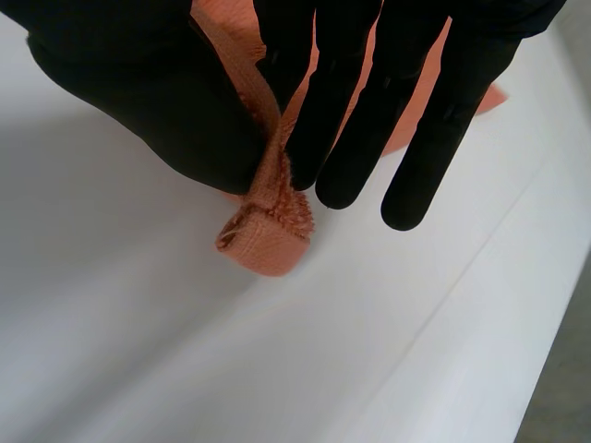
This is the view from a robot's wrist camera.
For pixel (386, 287) and pixel (255, 297), which is farther from the camera? Tell me briefly.
Answer:
Pixel (386, 287), by depth.
Which is further into the scene, pixel (453, 334) or pixel (90, 130)? Answer in a sentence.
Answer:
My answer is pixel (453, 334).
How far back from the lens is pixel (247, 293)? (Unit: mm) Tell me briefly.
Answer:
174mm, roughly.
How far does the camera sit from pixel (410, 365)? (Unit: mm) Answer in a sentence.
Answer:
That's 227mm.
How far apart are pixel (453, 334) and pixel (247, 293) in real space, point to point? (Unit: mm) Tell me briefly.
Answer:
166mm or so.
